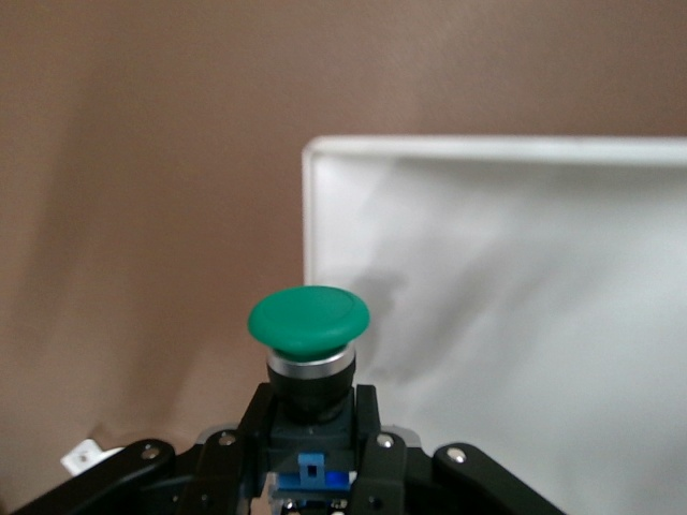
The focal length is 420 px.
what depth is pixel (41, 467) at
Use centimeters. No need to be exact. roughly 38 centimeters
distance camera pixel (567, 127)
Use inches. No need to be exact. roughly 9 inches
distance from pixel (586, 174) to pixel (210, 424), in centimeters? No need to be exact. roughly 31 centimeters
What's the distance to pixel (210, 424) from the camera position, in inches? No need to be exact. roughly 13 inches
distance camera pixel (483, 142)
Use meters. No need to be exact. roughly 0.23 meters
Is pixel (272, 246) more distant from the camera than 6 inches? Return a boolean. true
